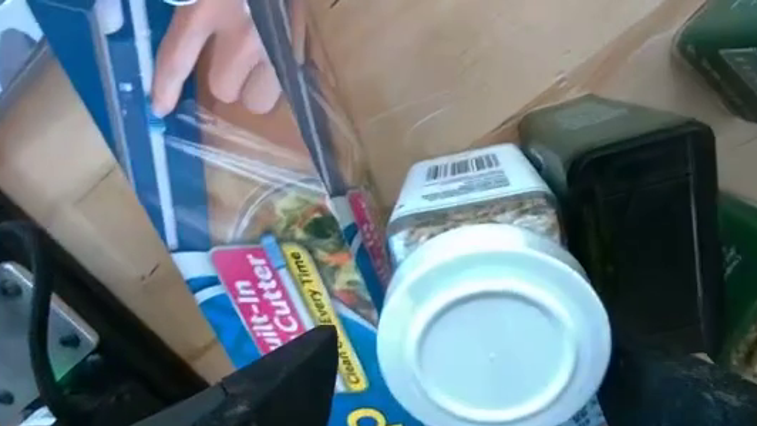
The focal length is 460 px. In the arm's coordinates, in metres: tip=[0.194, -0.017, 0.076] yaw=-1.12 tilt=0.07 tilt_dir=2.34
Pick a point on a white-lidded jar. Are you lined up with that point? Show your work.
White-lidded jar: at (490, 335)
Spot straight below the gripper: (457, 340)
Offset right in the picture ≈ 0.006 m
Offset up in the picture ≈ 0.014 m
Picture right, in the arm's axes = (cos(yaw), sin(yaw)) = (cos(-1.12), sin(-1.12)) = (0.436, -0.900)
Picture up, in the arm's axes = (-sin(yaw), cos(yaw)) = (0.900, 0.436)
Move = offset right × picture right + offset up × picture up = 0.006 × (0.436, -0.900) + 0.014 × (0.900, 0.436) = (0.015, 0.001) m
Goal = tip + move = (0.194, -0.017) + (0.015, 0.001) = (0.209, -0.016) m
Distance to move = √(0.015² + 0.001²) = 0.015 m
Lined up (within 0.02 m)? 0.015 < 0.02, so yes
